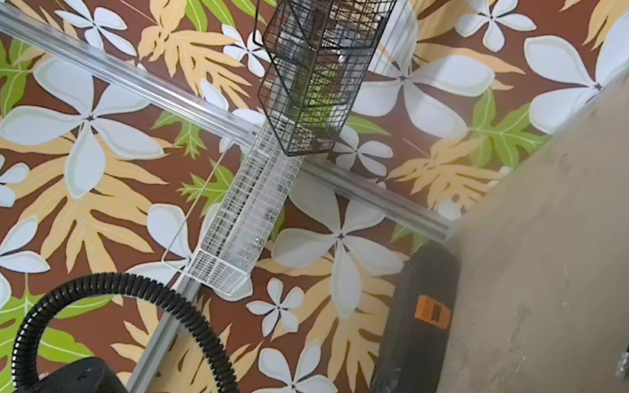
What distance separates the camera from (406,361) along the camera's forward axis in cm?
73.7

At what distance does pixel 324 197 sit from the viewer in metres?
1.045

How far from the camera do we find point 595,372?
40.9 centimetres

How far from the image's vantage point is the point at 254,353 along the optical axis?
909mm

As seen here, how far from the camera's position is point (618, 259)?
0.434 m

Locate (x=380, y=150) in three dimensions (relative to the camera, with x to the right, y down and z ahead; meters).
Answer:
(0.129, -0.080, 0.944)

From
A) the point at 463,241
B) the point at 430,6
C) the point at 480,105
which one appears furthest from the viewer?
the point at 463,241

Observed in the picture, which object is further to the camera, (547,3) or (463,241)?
(463,241)

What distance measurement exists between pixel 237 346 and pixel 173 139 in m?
0.387

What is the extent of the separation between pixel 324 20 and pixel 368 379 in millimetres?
582

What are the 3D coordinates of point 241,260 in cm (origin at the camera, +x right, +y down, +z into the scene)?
(-10.4, 9.0, 81.1)

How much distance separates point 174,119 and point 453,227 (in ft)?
1.893

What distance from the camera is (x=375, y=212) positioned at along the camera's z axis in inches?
41.59

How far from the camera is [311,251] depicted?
99.8 centimetres

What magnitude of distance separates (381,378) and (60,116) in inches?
28.21

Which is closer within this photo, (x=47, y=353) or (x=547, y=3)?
(x=547, y=3)

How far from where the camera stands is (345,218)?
103.7cm

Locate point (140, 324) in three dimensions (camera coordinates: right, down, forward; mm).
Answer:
(-274, 194, 892)

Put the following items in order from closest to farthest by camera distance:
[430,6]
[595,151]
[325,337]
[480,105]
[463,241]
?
[595,151] < [430,6] < [480,105] < [463,241] < [325,337]

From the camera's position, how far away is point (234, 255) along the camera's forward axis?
2.670 feet

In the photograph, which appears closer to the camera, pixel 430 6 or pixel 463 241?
pixel 430 6

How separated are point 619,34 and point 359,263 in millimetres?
603

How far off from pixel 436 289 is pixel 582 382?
381 mm
